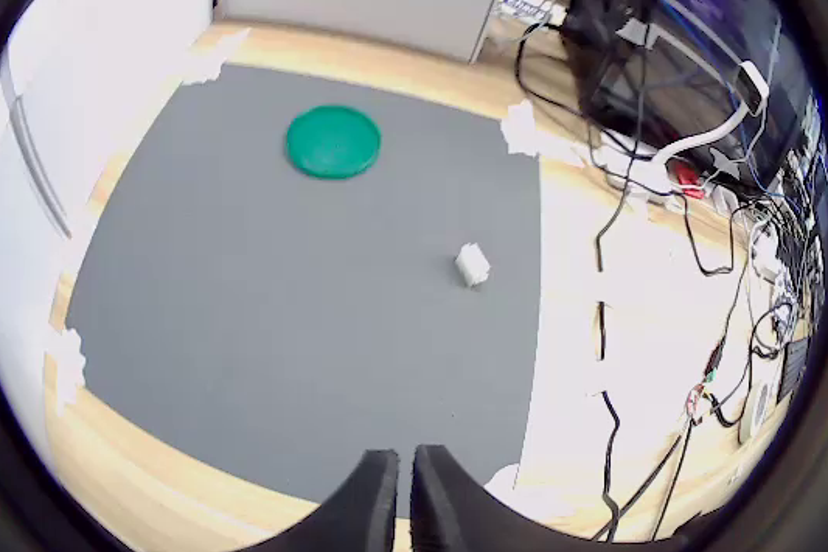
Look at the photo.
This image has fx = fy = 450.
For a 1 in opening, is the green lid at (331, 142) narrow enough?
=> No.
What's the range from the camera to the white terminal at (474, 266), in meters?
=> ~0.324 m.
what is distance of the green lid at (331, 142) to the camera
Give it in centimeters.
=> ~38.1 cm.
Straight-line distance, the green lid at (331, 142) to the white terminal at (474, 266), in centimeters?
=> ~16.4 cm.
